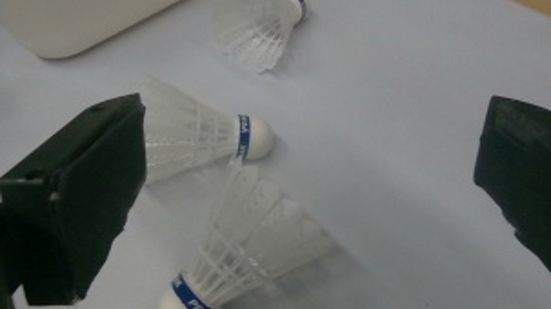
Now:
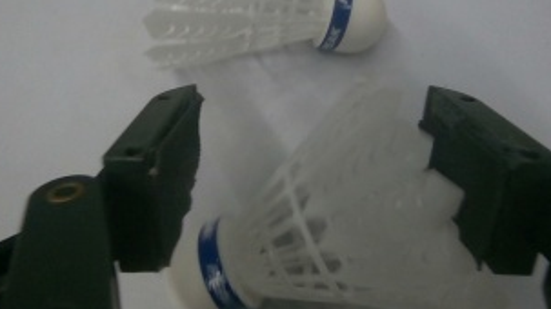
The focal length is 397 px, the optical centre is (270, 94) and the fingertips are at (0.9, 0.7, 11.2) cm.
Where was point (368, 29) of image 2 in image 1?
[262, 143]
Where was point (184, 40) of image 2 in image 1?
[154, 163]
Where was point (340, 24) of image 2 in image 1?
[245, 142]
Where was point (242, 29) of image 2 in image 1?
[187, 153]
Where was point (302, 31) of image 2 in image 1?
[224, 150]
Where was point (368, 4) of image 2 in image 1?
[259, 129]
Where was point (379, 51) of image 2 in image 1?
[273, 156]
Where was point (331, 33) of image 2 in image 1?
[241, 148]
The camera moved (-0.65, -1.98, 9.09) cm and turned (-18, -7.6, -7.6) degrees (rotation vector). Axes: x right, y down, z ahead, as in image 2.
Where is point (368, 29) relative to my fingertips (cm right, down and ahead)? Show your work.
Match in image 1: (262, 143)
Lens distortion: small
Without the rotation = (262, 143) rotated by (18, 7.6, 7.6) degrees = (317, 19)
Parallax in x = 317 - 368 = -51 px
Pixels from centre = 317 - 270 = 47 px
Depth = (focal length * move right - pixels from centre * move ahead) / parallax = (397 * (-0.65) - 47 * 9.09) / (-51) = (-258.05 - 427.23) / (-51) = -685.28 / (-51) = 13.4 cm
Right of the camera = (x - centre x) * depth / focal length = (368 - 270) * 13.4 / 397 = 3.3 cm
Down from the camera = (y - centre y) * depth / focal length = (29 - 94) * 13.4 / 397 = -2.2 cm
Offset = (right, down, depth) - fingertips = (3.3, -2.2, 13.4) - (0.9, 0.7, 11.2) = (2.4, -2.9, 2.2) cm
Between the fingers? no
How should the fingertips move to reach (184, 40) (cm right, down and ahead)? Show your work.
Match in image 1: (154, 163)
Lens distortion: small
Without the rotation = (154, 163) rotated by (18, 7.6, 7.6) degrees = (210, 25)
Parallax in x = 210 - 184 = 26 px
Pixels from centre = 210 - 270 = -60 px
Depth = (focal length * move right - pixels from centre * move ahead) / parallax = (397 * (-0.65) - (-60) * 9.09) / 26 = (-258.05 - (-545.4)) / 26 = 287.35 / 26 = 11.1 cm
Right of the camera = (x - centre x) * depth / focal length = (184 - 270) * 11.1 / 397 = -2.4 cm
Down from the camera = (y - centre y) * depth / focal length = (40 - 94) * 11.1 / 397 = -1.5 cm
Offset = (right, down, depth) - fingertips = (-2.4, -1.5, 11.1) - (0.9, 0.7, 11.2) = (-3.3, -2.2, -0.1) cm
Between the fingers? no
